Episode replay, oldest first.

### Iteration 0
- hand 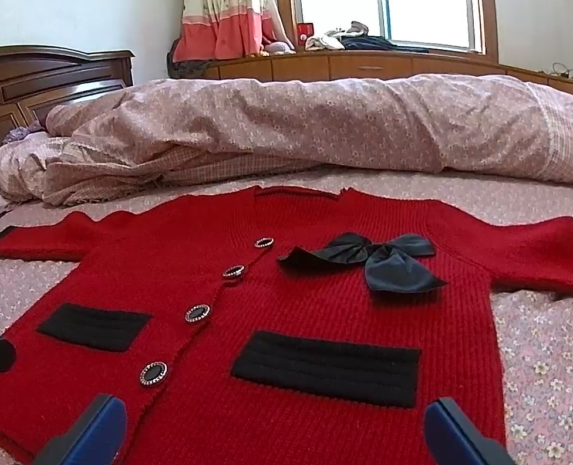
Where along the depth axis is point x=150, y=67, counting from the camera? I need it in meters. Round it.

around 2.2 m

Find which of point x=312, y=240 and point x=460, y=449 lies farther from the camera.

point x=312, y=240

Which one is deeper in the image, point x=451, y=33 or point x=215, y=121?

point x=451, y=33

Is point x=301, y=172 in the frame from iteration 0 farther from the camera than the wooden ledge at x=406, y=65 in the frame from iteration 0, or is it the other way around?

the wooden ledge at x=406, y=65 in the frame from iteration 0


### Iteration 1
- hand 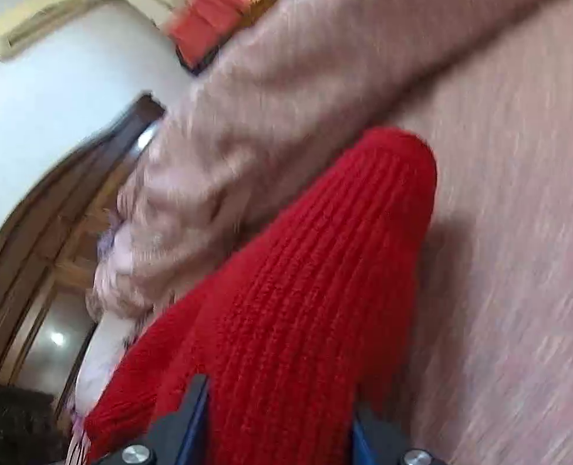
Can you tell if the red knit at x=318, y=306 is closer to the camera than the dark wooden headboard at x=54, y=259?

yes

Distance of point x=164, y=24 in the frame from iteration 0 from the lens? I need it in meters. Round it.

around 2.3 m

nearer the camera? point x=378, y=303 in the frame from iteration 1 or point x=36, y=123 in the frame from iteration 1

point x=378, y=303 in the frame from iteration 1

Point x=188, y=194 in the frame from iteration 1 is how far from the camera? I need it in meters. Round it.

around 0.5 m

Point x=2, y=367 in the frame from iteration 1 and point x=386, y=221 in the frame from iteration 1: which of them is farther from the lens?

point x=2, y=367 in the frame from iteration 1

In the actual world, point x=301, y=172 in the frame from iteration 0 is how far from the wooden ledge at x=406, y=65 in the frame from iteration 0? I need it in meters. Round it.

around 1.8 m

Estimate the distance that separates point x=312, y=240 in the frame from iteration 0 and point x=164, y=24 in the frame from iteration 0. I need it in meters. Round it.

around 2.6 m

